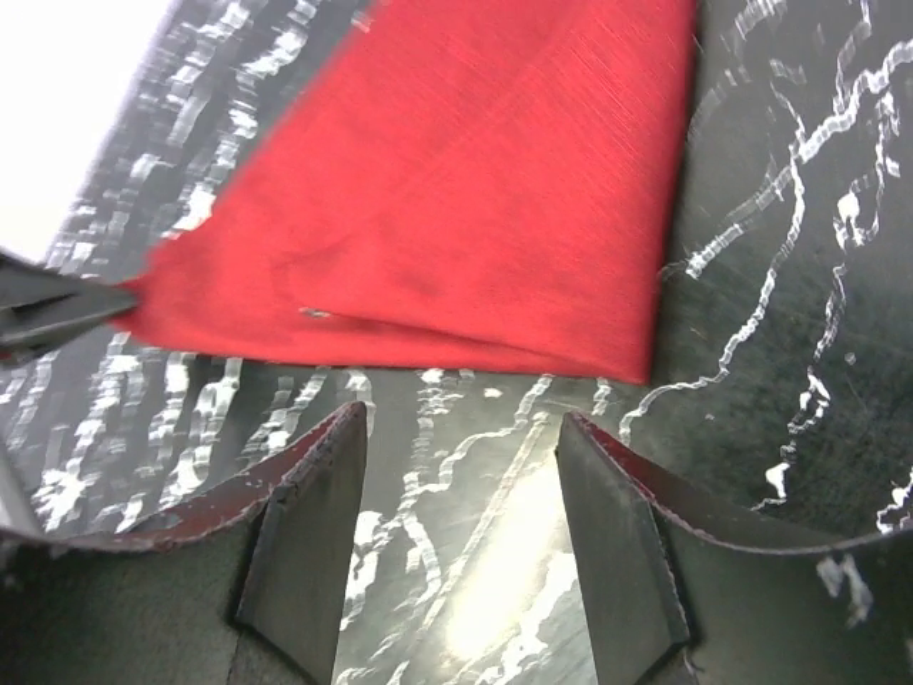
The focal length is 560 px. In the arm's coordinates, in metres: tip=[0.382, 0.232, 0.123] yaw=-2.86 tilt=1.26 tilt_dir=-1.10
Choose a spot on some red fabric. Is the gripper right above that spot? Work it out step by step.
Red fabric: pixel (461, 196)
Spot straight below the gripper: (588, 466)
Error right in the picture ≈ -0.051 m
Error up in the picture ≈ 0.142 m
Picture right, in the arm's axes = (cos(yaw), sin(yaw)) = (cos(-2.86), sin(-2.86)) = (-0.961, -0.278)
Picture up, in the arm's axes = (-sin(yaw), cos(yaw)) = (0.278, -0.961)
Move = error right · picture right + error up · picture up = -0.051 · (-0.961, -0.278) + 0.142 · (0.278, -0.961) = (0.088, -0.122) m
New position = tip + move = (0.382, 0.232) + (0.088, -0.122) = (0.470, 0.110) m
Distance to move = √(0.088² + (-0.122)²) = 0.150 m
Lined up (within 0.02 m)? 0.150 ≥ 0.02, so no
